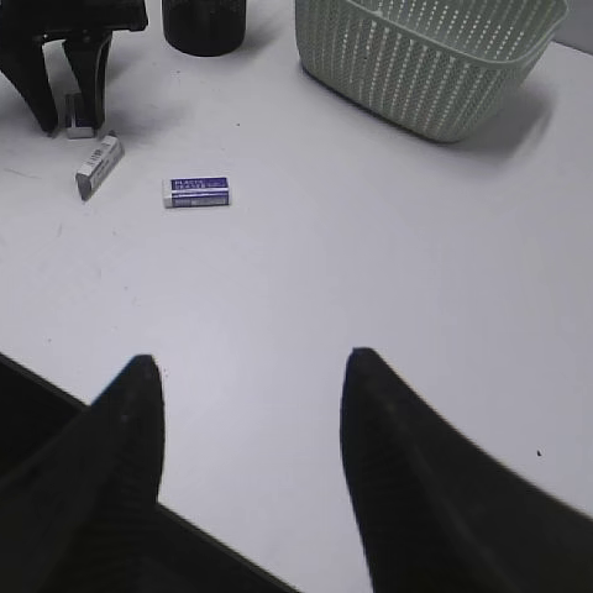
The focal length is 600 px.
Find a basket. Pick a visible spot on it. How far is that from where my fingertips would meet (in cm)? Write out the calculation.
Where the fingertips would meet: at (256, 401), depth ≈ 12.1 cm
Basket: at (434, 64), depth ≈ 44.4 cm
Forward = object depth − fingertip depth = 44.4 − 12.1 = 32.3 cm
Right of the fingertips ≈ 12.6 cm
Down from the fingertips ≈ -17.8 cm
Straight-line distance = √(forward² + right² + down²) = √(32.3² + 12.6² + (-17.8)²) = 39.0 cm
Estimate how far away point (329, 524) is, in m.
0.316
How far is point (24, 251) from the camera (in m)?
0.408
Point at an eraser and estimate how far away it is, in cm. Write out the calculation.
Position in the image: (198, 192)
Edges: (163, 193), (230, 191)
Size in pixels = √((230 − 163)² + (193 − 191)²) = 67 px
Real size ≈ 4.8 cm
Depth = focal length × real size / size in pixels = 600 × 4.8 / 67 = 43.0 cm
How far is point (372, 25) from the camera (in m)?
0.456
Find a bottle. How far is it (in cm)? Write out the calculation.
Position in the image: (203, 27)
Edges: (164, 28), (245, 28)
Size in pixels = 245 − 164 = 81 px
Real size ≈ 7.3 cm
Depth = focal length × real size / size in pixels = 600 × 7.3 / 81 = 54.1 cm
